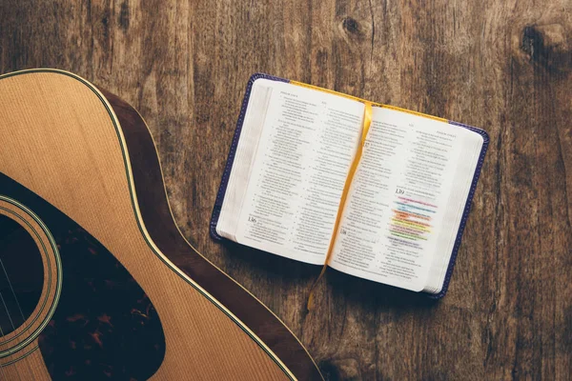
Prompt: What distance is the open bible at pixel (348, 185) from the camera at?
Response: Roughly 53.5cm.

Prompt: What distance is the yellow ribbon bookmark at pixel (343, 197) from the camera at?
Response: Roughly 53.6cm.

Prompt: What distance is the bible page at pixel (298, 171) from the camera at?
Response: Roughly 53.6cm.

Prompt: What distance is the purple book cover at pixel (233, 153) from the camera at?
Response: Roughly 55.1cm.

